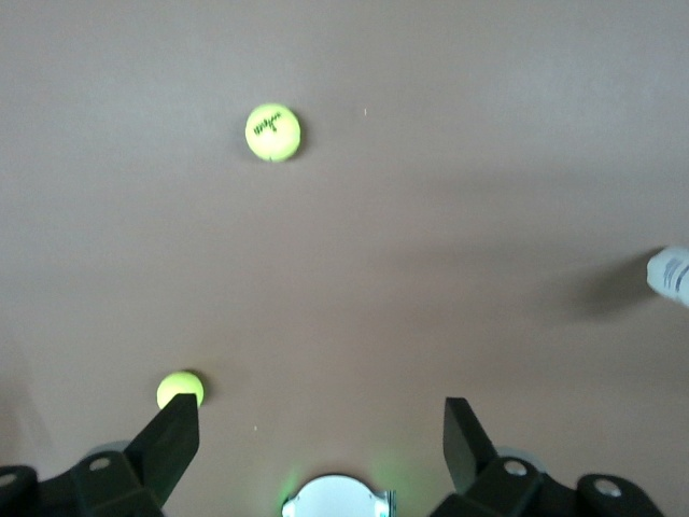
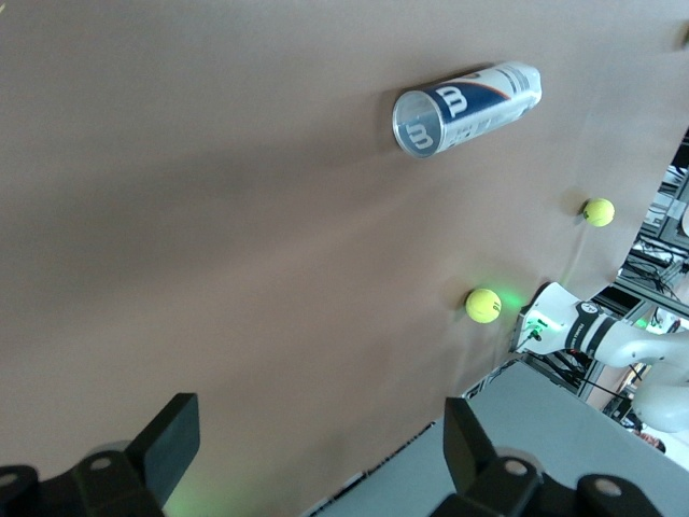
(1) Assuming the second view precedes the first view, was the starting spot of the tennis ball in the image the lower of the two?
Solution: yes
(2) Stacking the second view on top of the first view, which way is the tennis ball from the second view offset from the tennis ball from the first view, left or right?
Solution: right
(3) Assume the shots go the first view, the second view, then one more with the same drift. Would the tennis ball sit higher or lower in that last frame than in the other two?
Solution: lower
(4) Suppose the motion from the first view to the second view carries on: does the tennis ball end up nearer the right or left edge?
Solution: right
